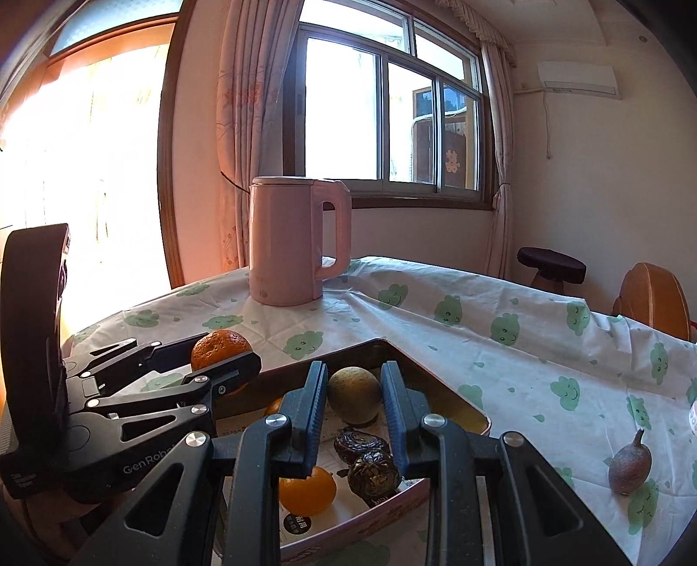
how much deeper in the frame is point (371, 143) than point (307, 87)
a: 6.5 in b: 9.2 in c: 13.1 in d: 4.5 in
c
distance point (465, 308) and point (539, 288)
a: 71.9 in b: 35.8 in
a
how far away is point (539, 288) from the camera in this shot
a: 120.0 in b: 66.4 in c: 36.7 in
b
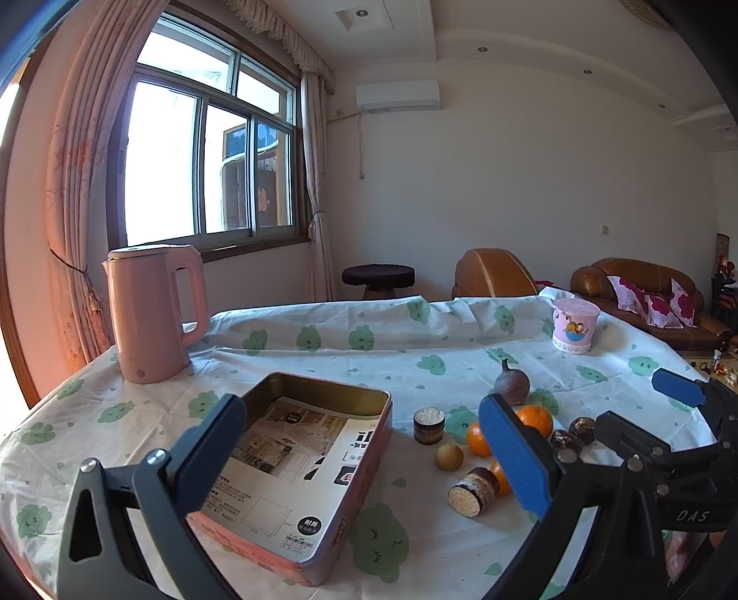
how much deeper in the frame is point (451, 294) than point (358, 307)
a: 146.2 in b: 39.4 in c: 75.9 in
c
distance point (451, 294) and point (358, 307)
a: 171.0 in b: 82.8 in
b
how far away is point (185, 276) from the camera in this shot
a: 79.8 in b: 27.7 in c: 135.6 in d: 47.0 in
d
